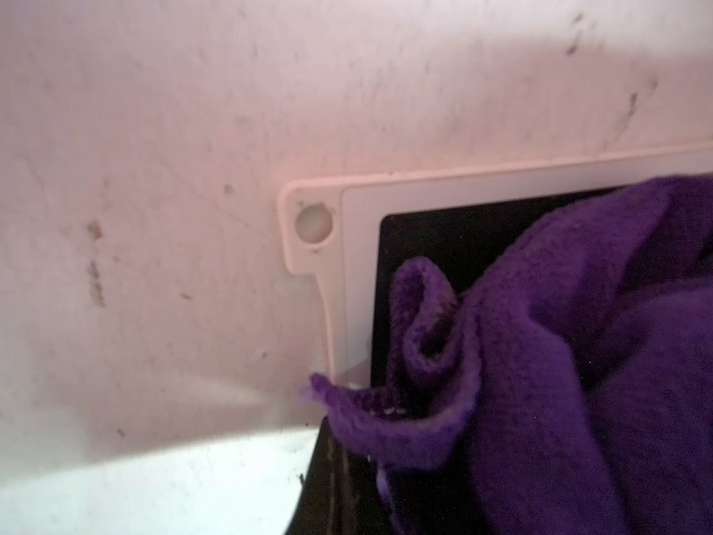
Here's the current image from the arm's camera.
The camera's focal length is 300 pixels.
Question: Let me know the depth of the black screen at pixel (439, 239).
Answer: 2.9in

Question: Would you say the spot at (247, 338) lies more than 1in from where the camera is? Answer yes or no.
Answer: yes

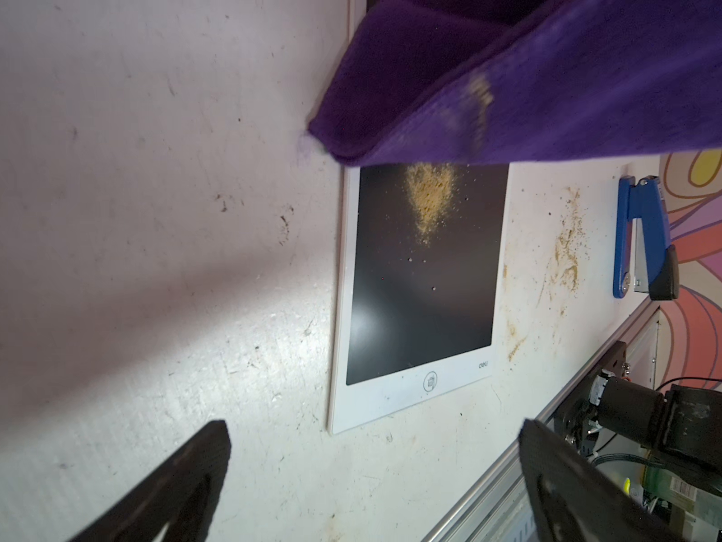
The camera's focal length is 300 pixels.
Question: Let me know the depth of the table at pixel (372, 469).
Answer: 7.7in

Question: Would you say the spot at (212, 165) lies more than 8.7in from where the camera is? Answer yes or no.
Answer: no

